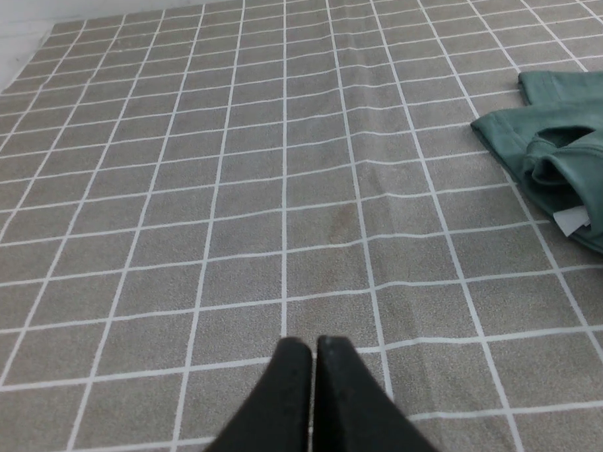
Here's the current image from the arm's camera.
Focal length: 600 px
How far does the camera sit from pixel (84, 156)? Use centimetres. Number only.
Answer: 47.6
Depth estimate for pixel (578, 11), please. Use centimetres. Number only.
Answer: 56.7
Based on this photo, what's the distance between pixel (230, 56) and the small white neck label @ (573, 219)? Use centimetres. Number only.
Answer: 39.2
